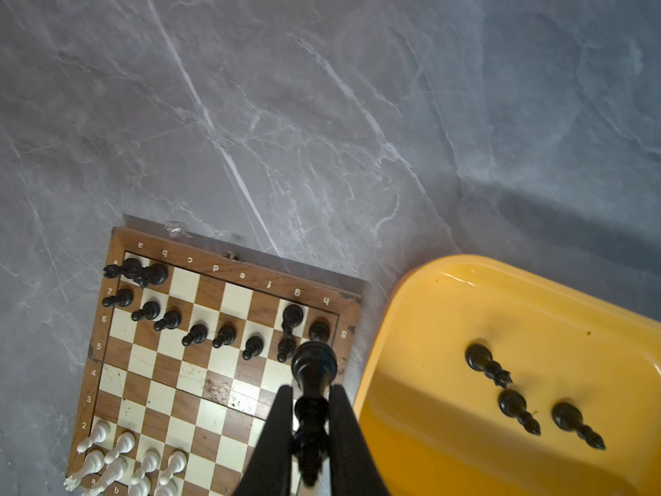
[request] In the camera image, does the white pawn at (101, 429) fail to be on the gripper's right?
[reply] yes
[request] In the camera view, is neither 'the gripper is right of the white pawn' nor 'the white pawn is left of the gripper' false?
[reply] yes
